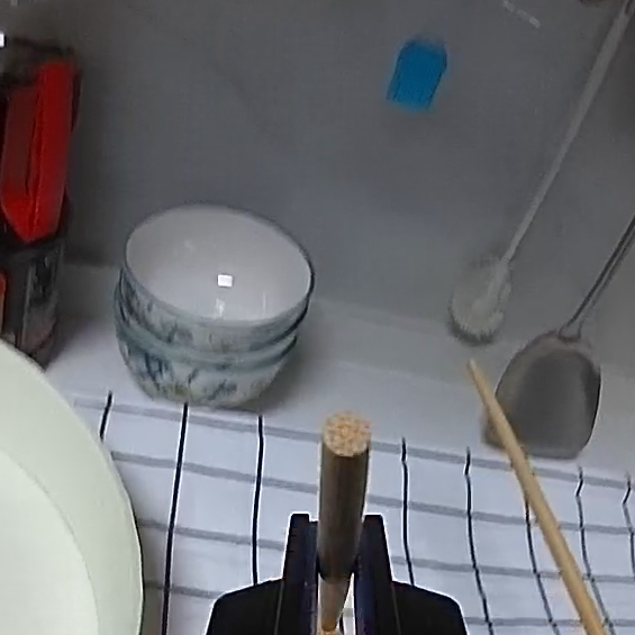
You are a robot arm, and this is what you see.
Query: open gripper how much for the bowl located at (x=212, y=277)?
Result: About 11.0 cm
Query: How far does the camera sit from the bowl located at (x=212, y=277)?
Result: About 42.7 cm
